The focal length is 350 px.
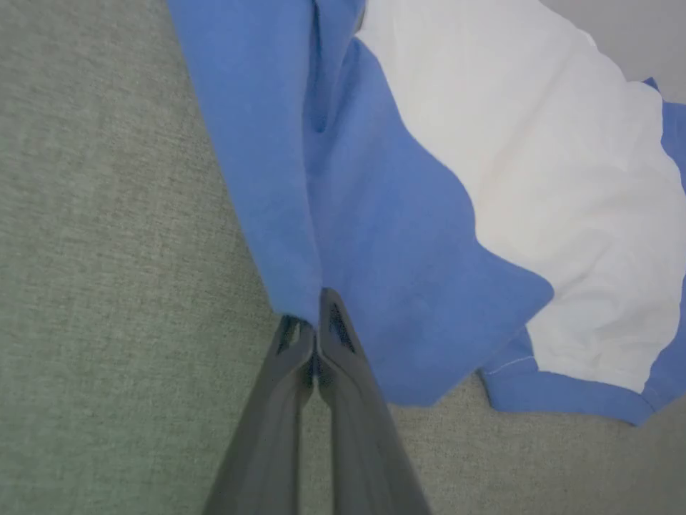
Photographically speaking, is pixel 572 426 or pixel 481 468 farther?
pixel 572 426

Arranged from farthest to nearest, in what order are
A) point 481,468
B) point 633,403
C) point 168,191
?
point 633,403, point 481,468, point 168,191

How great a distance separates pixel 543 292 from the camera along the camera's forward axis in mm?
173

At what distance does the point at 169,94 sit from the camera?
12.4cm

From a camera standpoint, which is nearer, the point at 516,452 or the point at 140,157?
the point at 140,157

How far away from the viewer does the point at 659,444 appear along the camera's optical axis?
24.4 cm

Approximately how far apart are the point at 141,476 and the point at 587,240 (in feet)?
0.778

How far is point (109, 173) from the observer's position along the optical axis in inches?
4.37

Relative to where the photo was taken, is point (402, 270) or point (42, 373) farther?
point (402, 270)

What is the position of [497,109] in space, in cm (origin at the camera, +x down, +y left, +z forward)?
(-7.7, -8.0, 18.5)

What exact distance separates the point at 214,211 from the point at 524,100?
0.178 meters

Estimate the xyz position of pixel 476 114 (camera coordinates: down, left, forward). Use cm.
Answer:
(-7.1, -6.6, 17.7)

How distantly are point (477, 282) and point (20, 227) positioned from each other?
16.7 centimetres

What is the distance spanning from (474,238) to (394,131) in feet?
0.199

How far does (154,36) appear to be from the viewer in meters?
0.126

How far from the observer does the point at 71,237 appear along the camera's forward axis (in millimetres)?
104

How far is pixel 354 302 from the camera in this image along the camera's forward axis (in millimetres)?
128

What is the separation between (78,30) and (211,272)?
9.8 centimetres

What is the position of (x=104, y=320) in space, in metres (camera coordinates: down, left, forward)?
(0.019, 0.073, 0.105)

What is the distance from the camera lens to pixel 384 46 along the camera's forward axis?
15.2cm

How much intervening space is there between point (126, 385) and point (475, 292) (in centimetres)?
13.6

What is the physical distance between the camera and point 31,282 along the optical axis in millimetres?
98

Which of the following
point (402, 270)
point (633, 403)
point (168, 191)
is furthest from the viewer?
point (633, 403)
